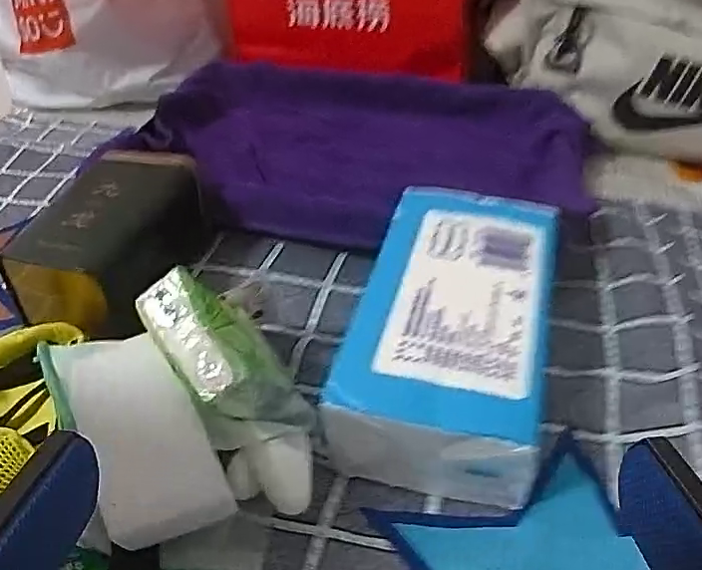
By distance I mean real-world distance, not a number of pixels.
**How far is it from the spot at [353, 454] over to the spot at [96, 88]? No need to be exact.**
47 cm.

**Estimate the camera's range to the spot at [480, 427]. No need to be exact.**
23 cm.

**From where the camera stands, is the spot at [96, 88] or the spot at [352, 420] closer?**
The spot at [352, 420].

